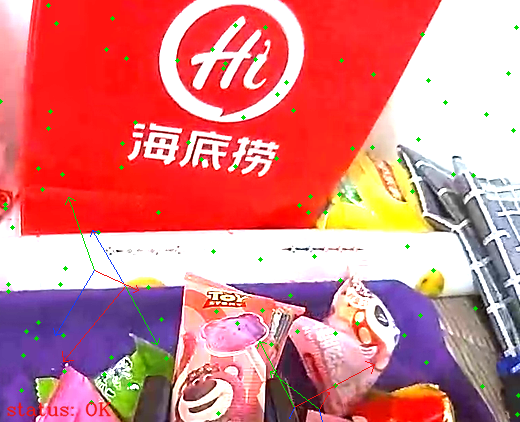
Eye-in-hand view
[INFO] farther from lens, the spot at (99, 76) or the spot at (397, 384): the spot at (397, 384)
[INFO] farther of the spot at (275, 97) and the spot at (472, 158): the spot at (472, 158)
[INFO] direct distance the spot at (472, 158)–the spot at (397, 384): 39.1 centimeters
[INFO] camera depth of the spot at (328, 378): 27.2 centimeters
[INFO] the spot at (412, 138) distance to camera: 54.0 centimeters
